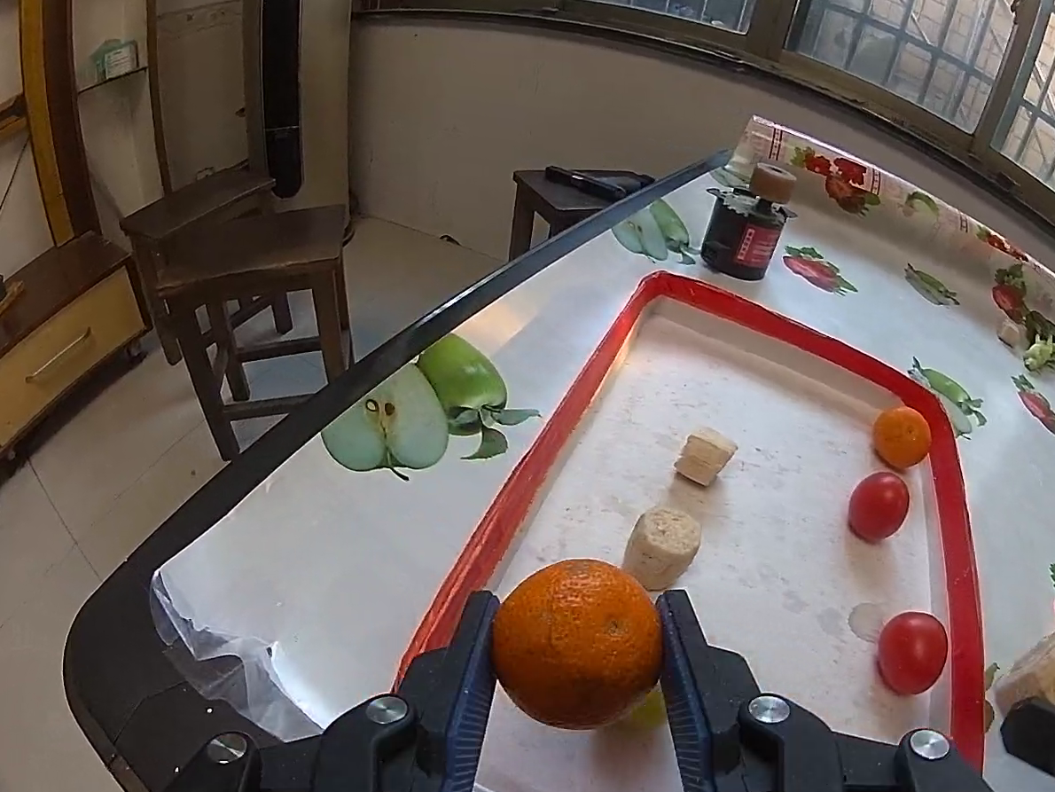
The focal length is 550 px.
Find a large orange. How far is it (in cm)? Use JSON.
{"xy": [581, 629], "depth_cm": 10.0}
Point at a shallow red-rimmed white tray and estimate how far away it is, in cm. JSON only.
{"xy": [777, 581], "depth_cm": 21.7}
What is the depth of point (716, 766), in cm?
7.0
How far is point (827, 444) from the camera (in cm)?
28.3
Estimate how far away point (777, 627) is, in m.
0.203
